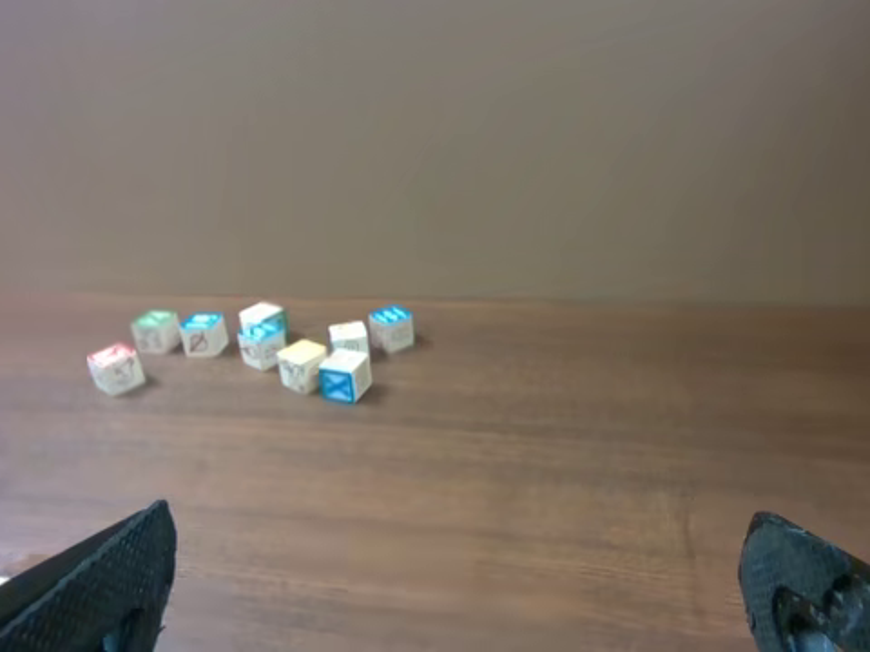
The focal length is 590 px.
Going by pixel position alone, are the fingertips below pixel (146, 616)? no
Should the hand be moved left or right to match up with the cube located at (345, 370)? left
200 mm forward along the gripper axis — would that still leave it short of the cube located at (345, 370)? yes
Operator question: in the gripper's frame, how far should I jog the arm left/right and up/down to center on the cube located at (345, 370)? left: 90 mm and down: 151 mm
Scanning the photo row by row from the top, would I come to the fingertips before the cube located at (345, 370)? no
